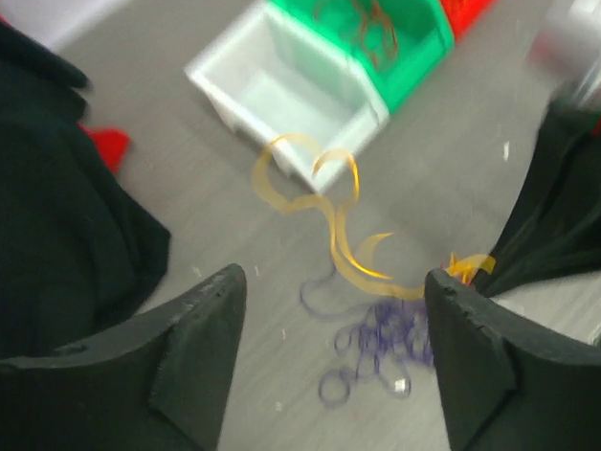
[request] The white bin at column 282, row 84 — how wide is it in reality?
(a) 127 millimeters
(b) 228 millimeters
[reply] a
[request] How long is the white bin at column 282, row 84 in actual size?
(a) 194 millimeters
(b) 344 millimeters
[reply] a
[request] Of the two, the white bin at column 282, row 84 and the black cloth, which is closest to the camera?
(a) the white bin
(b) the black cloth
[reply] b
